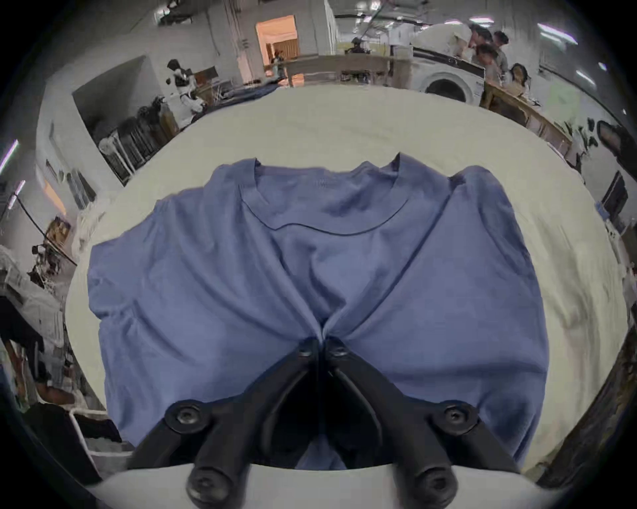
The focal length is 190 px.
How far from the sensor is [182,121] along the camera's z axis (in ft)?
6.910

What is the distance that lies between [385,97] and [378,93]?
6.4 cm

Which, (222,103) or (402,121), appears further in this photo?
(222,103)

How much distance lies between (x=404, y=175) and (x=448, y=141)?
13.6cm

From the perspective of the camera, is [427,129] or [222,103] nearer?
[427,129]

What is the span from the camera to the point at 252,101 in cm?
48.7

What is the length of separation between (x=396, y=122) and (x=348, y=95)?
0.845 feet

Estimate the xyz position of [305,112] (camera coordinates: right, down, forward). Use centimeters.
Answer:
(-2.7, -28.6, 30.7)

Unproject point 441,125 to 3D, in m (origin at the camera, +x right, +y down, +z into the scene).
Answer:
(0.230, -0.245, 0.250)

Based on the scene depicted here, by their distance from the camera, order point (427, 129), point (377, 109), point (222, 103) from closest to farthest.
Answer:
point (427, 129), point (377, 109), point (222, 103)

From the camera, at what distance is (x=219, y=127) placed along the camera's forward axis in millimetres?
345

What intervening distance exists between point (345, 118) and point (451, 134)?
0.611ft

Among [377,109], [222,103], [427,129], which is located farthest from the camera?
[222,103]

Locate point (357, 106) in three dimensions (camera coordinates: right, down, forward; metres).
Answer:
(0.082, -0.312, 0.311)

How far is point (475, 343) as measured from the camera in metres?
0.108

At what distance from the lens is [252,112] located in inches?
14.68

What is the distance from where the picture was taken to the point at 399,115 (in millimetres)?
272

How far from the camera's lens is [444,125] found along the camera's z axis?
249 millimetres

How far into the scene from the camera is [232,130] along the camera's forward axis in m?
0.306

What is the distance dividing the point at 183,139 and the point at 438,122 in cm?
62.2

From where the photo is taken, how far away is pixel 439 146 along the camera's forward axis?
202 millimetres

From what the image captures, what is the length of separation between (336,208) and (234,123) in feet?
1.190
